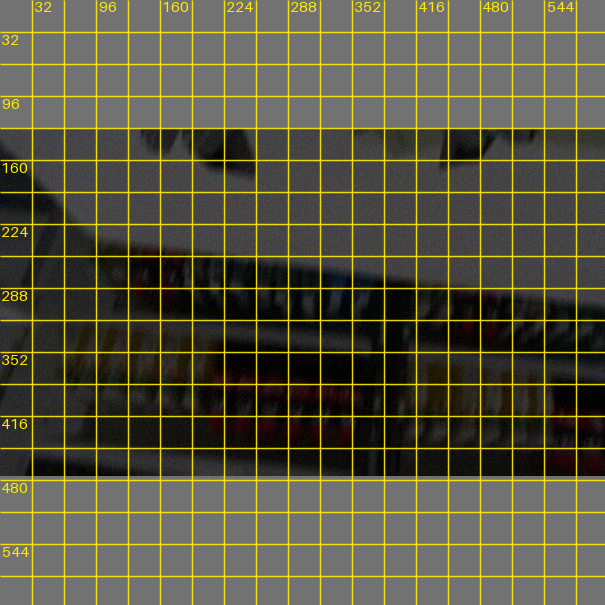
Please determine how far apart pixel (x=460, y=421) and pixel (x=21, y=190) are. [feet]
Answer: 7.5
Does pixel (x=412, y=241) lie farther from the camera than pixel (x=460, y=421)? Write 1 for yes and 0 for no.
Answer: 0
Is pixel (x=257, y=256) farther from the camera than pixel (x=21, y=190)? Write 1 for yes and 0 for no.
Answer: 0
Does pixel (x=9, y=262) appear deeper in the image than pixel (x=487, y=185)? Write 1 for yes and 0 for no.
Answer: 1
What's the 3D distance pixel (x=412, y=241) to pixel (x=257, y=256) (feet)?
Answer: 0.7
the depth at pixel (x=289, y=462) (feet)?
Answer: 4.9
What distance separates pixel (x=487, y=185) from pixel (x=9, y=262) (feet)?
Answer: 7.9
